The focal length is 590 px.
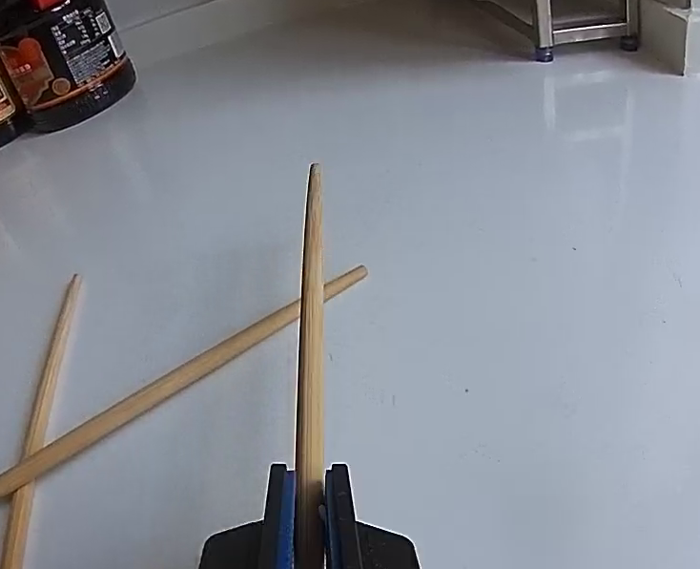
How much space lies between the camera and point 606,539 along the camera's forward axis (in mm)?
133

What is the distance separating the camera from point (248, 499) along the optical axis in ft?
0.530

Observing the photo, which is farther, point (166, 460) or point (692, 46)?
point (692, 46)

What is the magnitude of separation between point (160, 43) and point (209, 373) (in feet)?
1.356

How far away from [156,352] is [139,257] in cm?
6.9

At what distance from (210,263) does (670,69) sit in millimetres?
311

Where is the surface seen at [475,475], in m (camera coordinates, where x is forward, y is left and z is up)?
(0.155, -0.036, -0.052)

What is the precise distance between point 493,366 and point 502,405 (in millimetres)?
15

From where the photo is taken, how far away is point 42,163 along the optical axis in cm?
39.1

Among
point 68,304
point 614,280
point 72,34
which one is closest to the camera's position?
point 614,280

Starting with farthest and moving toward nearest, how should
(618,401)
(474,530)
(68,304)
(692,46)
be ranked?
(692,46) > (68,304) > (618,401) > (474,530)

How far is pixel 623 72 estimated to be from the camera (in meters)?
0.327

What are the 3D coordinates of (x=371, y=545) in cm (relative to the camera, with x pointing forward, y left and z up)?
(8.8, -0.4, -4.2)

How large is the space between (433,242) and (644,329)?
90 mm

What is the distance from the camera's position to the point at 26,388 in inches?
8.43

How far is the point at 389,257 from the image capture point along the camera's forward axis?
0.756 feet

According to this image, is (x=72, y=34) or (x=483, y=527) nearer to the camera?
(x=483, y=527)

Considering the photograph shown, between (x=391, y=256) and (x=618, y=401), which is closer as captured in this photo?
(x=618, y=401)

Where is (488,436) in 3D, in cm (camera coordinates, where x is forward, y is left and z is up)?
(16.3, -4.1, -4.3)

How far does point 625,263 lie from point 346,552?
0.168 m

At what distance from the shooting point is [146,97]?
436mm

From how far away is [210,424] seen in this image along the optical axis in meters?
0.185

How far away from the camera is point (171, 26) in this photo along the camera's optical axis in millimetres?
492
